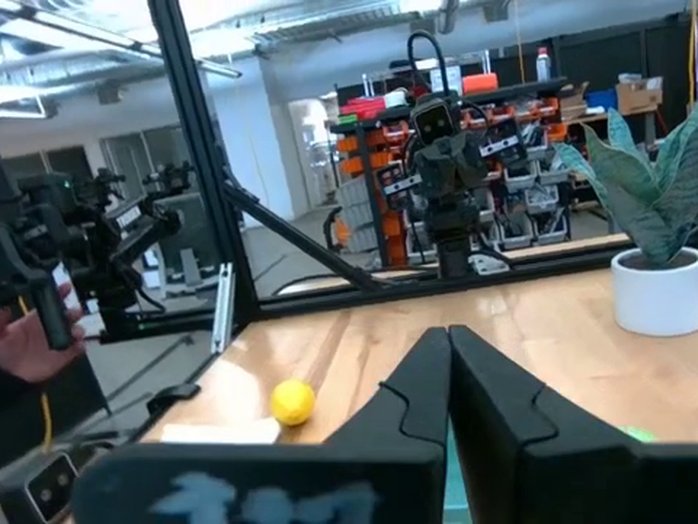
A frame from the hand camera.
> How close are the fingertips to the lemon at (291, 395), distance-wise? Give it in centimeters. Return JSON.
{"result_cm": 38.4}
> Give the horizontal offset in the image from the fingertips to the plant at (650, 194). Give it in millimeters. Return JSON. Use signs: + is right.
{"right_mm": 239}
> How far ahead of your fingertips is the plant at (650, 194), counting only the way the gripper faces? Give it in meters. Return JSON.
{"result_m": 0.365}
